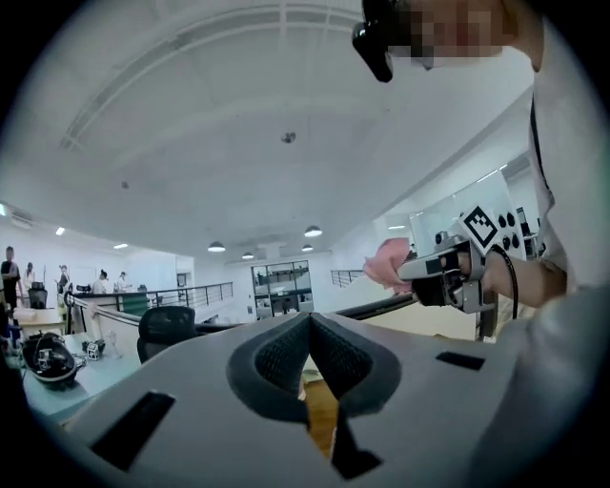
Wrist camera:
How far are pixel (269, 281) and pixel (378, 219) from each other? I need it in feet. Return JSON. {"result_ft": 15.8}
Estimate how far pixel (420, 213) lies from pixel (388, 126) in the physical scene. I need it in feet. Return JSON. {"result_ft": 9.9}
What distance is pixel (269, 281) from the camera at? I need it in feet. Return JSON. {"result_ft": 19.4}
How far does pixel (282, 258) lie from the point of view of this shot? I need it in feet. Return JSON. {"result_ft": 20.1}
